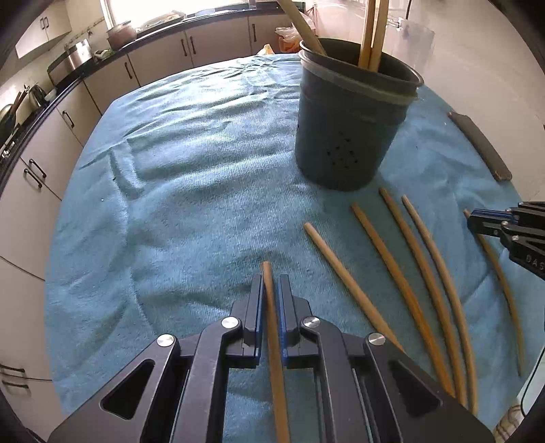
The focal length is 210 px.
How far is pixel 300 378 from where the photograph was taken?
0.101 metres

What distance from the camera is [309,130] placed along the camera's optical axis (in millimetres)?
131

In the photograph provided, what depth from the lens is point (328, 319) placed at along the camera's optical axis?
4.64 inches

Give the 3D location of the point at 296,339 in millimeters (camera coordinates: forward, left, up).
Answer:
(71, -10, -43)

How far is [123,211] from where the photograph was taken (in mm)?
158

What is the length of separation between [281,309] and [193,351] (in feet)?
0.139

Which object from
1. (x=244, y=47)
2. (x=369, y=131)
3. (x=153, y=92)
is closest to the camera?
(x=369, y=131)

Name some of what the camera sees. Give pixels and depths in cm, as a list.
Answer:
- chopstick (272, 341): 11.1 cm
- dark holder (344, 133): 11.3 cm

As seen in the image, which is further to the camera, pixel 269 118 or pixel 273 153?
pixel 269 118

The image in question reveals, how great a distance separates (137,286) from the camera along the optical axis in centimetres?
12.7

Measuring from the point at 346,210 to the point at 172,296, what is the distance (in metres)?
0.141

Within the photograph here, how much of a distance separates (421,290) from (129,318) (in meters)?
0.215

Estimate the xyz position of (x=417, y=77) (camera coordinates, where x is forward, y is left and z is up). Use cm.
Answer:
(8.2, -9.3, 9.5)

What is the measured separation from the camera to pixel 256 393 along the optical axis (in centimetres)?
9.6

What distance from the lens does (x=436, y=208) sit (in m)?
0.153

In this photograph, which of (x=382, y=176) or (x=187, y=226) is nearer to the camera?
(x=187, y=226)

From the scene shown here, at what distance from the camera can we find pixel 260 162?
0.176 m

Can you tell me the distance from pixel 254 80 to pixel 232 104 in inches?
3.14
